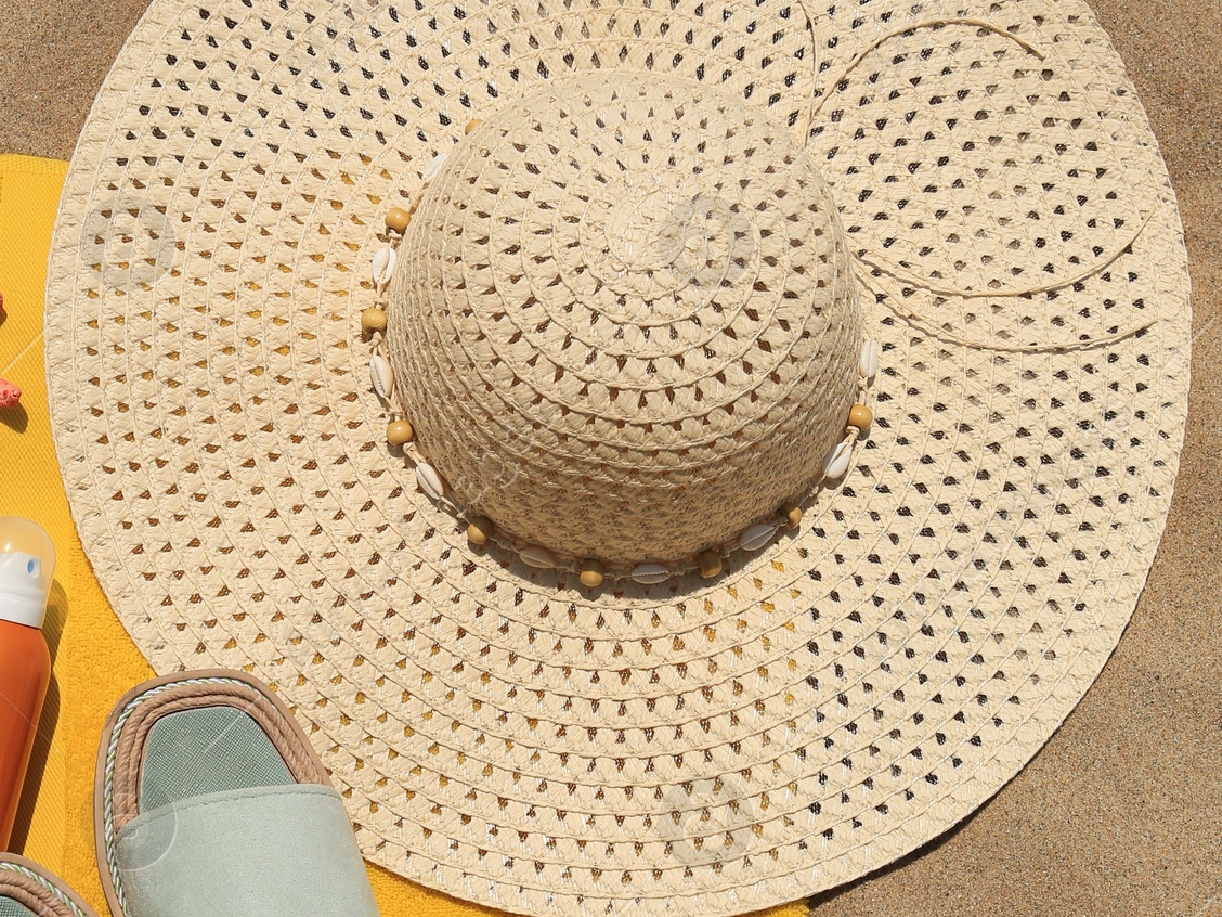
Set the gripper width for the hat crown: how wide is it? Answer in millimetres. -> About 162 mm.
